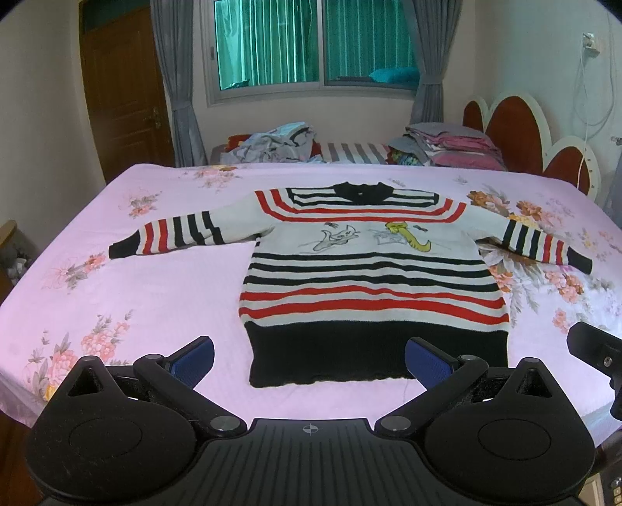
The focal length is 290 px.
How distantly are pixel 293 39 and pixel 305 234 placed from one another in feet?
8.88

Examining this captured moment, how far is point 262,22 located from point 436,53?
1.78 metres

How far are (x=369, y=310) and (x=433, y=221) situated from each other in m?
0.32

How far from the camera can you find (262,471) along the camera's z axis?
46mm

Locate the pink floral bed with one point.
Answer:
(155, 296)

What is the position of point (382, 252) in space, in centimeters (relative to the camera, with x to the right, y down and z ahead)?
(12.6, -3.3, 51.9)

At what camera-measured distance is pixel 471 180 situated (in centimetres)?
79.7

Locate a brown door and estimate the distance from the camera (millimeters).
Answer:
(124,97), 1702 millimeters

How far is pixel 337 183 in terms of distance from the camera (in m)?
0.76

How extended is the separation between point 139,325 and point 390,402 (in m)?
0.38

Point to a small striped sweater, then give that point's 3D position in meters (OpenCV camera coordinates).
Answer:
(369,273), at (0.092, 0.005, 0.472)

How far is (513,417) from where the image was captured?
0.05 m

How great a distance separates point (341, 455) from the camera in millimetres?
51

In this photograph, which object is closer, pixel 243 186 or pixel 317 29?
pixel 243 186

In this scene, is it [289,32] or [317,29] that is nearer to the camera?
[317,29]

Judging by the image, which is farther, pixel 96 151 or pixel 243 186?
pixel 96 151

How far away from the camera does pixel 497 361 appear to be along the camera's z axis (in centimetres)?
32.5

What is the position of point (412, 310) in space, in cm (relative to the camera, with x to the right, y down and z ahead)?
(14.3, 5.8, 40.1)

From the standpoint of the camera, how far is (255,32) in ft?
7.12

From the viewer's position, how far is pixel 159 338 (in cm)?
37.4
